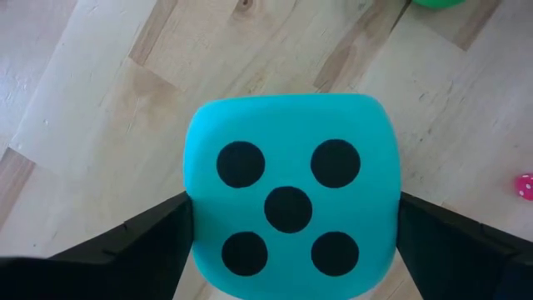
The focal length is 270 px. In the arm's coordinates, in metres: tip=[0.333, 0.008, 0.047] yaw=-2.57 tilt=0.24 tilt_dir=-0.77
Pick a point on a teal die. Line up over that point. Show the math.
Teal die: pixel (291, 216)
Where the gripper would land: (293, 199)
Offset right in the image ≈ -0.001 m
Offset up in the image ≈ -0.002 m
Image right, in the arm's axes = (cos(yaw), sin(yaw)) = (cos(-2.57), sin(-2.57)) = (-0.841, -0.541)
Image up, in the arm's axes = (-sin(yaw), cos(yaw)) = (0.541, -0.841)
Move = offset right × image right + offset up × image up = -0.001 × (-0.841, -0.541) + (-0.002) × (0.541, -0.841) = (0.000, 0.002) m
New position = tip + move = (0.333, 0.008) + (0.000, 0.002) = (0.333, 0.010) m
Length of the move = √(0.000² + 0.002²) = 0.002 m
Lined up to begin with (within 0.02 m)? 0.002 < 0.02, so yes
